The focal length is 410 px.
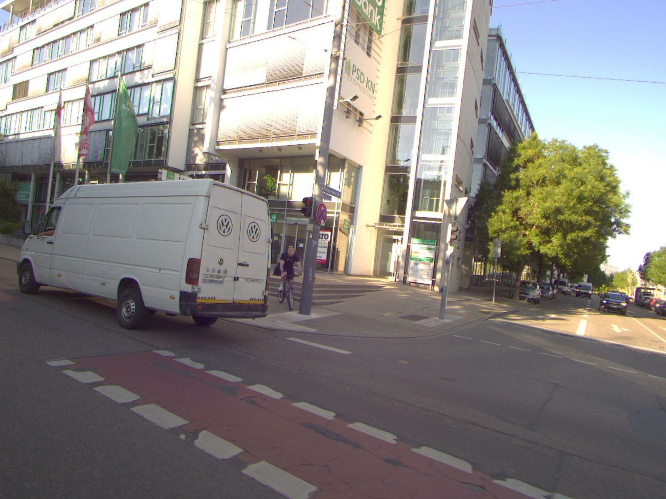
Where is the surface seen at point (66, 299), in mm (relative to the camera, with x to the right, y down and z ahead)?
(-6095, 1095, 9211)

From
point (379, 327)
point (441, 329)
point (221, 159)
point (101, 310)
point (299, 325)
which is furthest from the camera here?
point (221, 159)

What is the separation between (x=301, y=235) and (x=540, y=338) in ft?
65.7

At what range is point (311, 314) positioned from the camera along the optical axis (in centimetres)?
1158

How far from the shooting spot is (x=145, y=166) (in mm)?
31019

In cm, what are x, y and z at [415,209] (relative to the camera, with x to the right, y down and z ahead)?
(513, -242, 2597)

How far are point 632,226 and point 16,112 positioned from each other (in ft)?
188

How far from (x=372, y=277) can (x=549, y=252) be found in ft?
35.5

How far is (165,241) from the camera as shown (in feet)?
21.6

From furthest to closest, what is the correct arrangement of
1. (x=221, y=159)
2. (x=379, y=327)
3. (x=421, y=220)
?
1. (x=221, y=159)
2. (x=421, y=220)
3. (x=379, y=327)

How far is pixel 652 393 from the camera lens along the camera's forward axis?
7.40 meters

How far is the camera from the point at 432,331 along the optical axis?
11.4 meters

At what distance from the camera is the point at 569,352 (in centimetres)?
1082

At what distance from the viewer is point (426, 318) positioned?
13649mm

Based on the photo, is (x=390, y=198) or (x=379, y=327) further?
(x=390, y=198)

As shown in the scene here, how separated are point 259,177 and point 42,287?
22300 mm

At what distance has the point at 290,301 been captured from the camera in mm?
12321

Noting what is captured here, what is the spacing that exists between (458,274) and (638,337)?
11.2 metres

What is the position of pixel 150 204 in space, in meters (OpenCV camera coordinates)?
(-3.16, -0.74, 7.03)

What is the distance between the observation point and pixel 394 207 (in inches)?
1156

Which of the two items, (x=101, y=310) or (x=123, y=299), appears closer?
(x=123, y=299)

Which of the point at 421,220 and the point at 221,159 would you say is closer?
the point at 421,220

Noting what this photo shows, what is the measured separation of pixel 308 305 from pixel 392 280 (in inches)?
593
